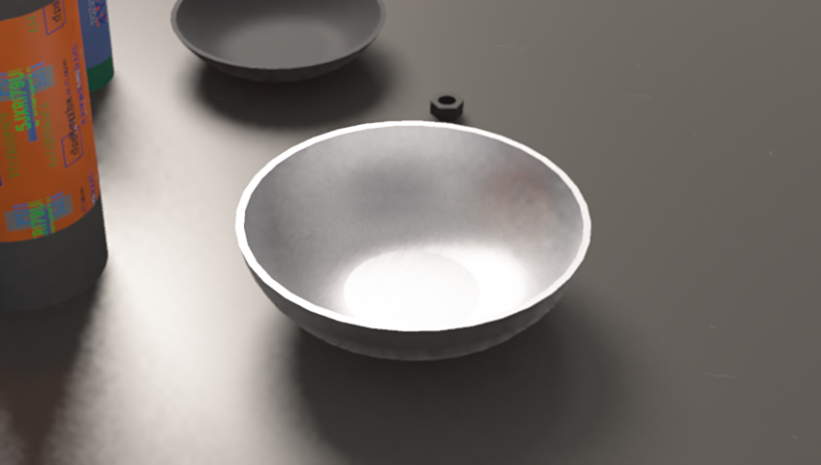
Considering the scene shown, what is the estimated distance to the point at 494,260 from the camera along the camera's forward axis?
29.67 inches

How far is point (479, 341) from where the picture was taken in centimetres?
66.2

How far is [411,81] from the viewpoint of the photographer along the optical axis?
0.897 m

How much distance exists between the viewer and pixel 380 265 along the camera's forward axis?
752 millimetres

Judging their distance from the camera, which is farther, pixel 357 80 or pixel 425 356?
pixel 357 80

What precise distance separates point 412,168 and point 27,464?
0.242 metres

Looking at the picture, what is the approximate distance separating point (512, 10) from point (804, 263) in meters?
0.283

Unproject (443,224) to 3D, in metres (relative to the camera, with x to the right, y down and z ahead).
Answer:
(0.016, -0.004, 0.772)

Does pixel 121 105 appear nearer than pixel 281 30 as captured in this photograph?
Yes

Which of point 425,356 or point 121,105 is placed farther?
point 121,105

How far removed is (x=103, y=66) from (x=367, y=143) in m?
0.193

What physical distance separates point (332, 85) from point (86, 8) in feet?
0.467

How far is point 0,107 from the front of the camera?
66.3 centimetres

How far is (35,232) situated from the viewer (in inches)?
27.72

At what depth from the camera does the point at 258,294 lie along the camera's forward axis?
739mm

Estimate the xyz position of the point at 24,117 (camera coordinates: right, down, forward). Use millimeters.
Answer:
(-164, -49, 670)

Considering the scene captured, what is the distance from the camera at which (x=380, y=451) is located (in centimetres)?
65.6

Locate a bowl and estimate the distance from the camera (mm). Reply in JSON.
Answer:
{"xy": [412, 237], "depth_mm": 769}
